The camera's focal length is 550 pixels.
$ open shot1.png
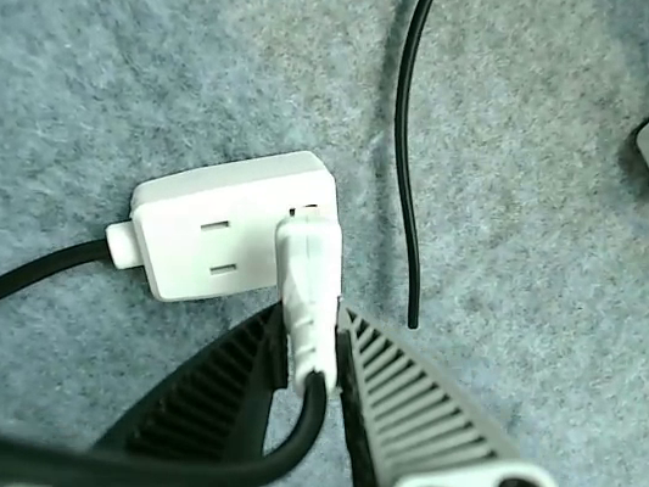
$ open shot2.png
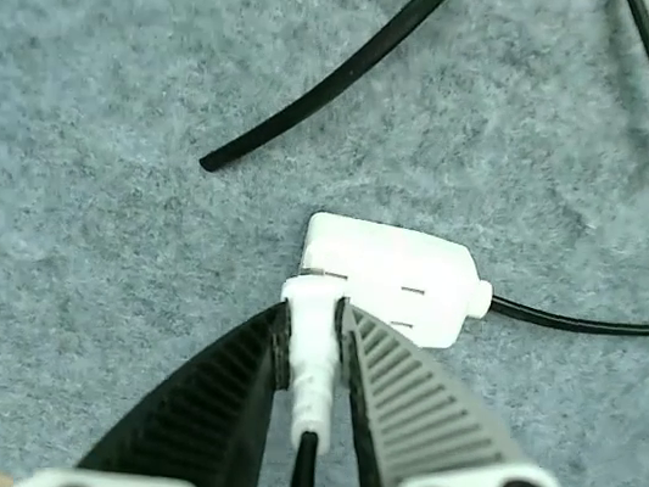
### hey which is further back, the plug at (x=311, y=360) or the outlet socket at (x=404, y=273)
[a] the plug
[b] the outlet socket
b

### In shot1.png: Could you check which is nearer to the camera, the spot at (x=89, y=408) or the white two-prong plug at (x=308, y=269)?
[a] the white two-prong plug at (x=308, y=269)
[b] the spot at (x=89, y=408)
a

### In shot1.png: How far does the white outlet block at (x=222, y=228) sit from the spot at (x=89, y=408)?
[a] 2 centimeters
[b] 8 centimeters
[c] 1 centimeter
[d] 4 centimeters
b

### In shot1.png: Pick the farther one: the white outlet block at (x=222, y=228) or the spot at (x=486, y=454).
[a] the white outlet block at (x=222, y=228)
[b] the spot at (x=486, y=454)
a

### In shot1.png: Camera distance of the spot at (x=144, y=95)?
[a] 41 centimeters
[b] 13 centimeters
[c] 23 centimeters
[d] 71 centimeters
b

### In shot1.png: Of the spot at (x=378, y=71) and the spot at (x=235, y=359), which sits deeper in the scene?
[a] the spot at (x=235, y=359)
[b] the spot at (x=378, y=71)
b

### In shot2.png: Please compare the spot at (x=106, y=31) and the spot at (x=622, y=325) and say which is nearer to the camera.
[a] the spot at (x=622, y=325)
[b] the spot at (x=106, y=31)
b

